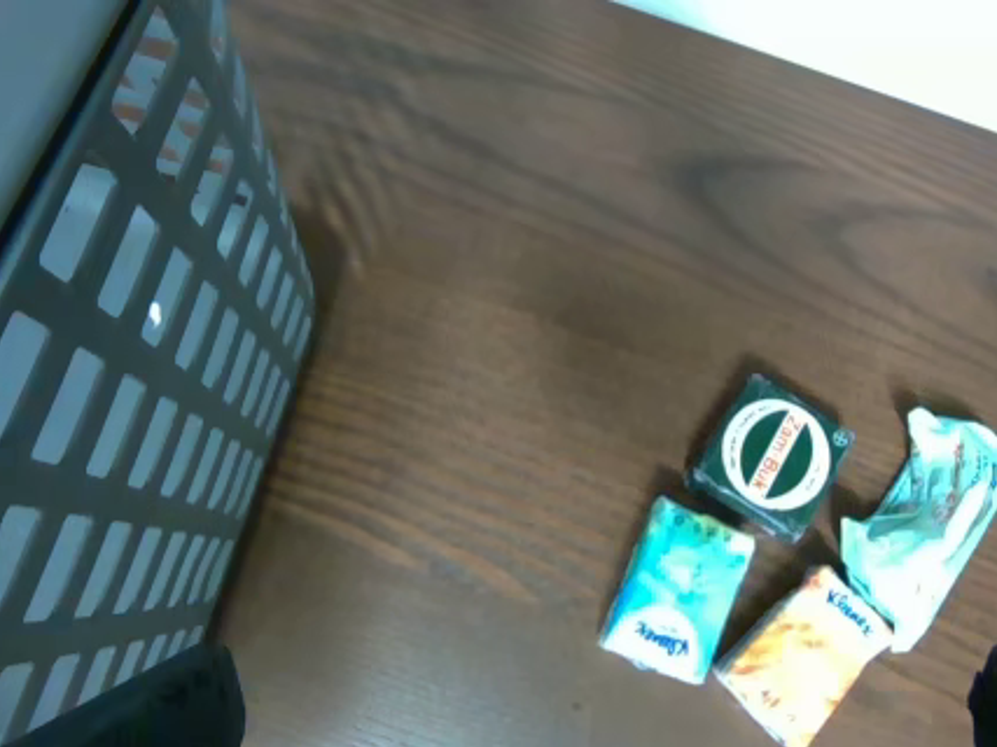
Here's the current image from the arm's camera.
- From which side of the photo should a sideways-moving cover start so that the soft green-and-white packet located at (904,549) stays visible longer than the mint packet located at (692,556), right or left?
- left
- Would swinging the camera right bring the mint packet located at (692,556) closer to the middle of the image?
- yes
